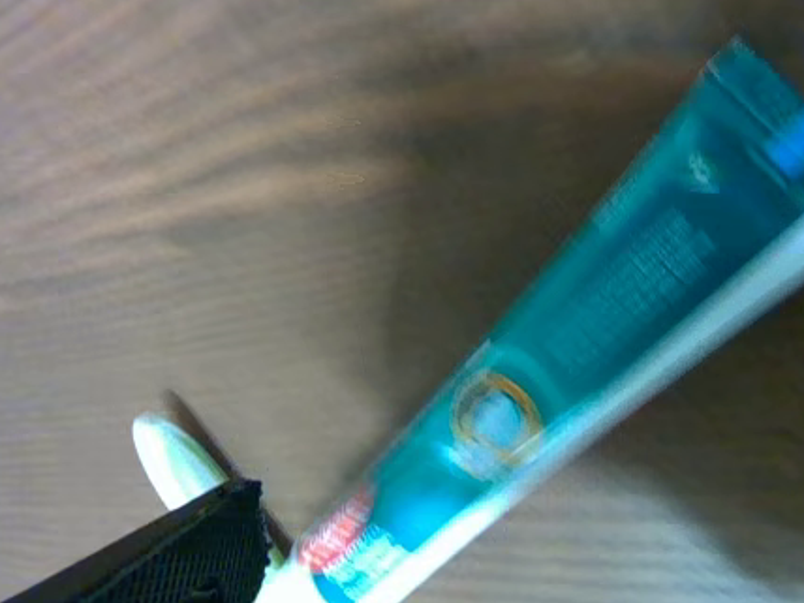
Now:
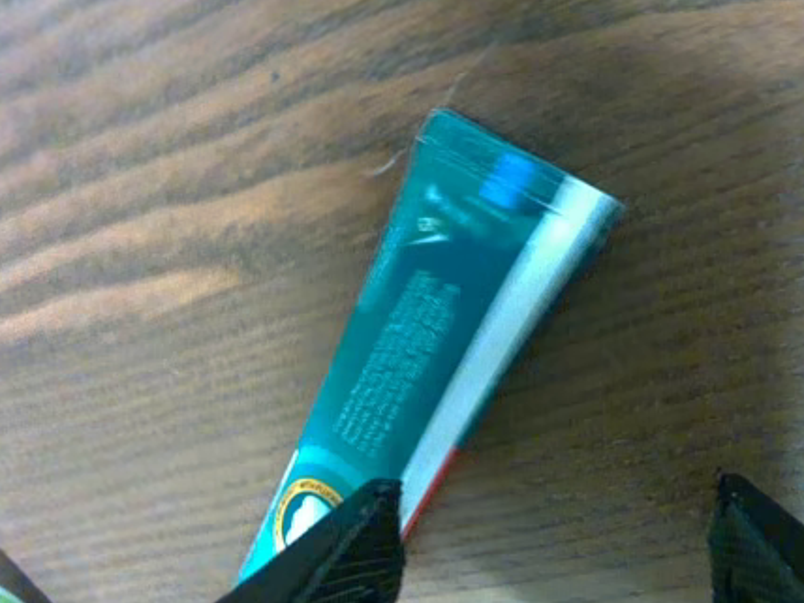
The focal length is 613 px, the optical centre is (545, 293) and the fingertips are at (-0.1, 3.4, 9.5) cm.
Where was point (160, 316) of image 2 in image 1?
[343, 201]
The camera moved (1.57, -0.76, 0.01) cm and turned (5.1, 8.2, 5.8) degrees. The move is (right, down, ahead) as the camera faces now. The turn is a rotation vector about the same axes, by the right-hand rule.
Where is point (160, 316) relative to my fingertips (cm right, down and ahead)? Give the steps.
In image 1: (343, 201)
Lens distortion: small
Without the rotation = (343, 201) rotated by (-5.1, -8.2, -5.8) degrees = (236, 279)
Shift in x = 236 - 160 = 76 px
Pixels from centre = 236 - 545 = -309 px
Depth = (focal length · move right - pixels from centre · move ahead) / shift = (613 · 1.57 - (-309) · 0.01) / 76 = (962.41 - (-3.09)) / 76 = 965.5 / 76 = 12.7 cm
Right of the camera = (x - centre x) · depth / focal length = (160 - 545) · 12.7 / 613 = -8.0 cm
Down from the camera = (y - centre y) · depth / focal length = (316 - 293) · 12.7 / 613 = 0.5 cm
From the fingertips = (right, down, depth) - fingertips = (-8.0, 0.5, 12.7) - (-0.1, 3.4, 9.5) = (-7.9, -2.9, 3.2) cm
Between the fingers? no
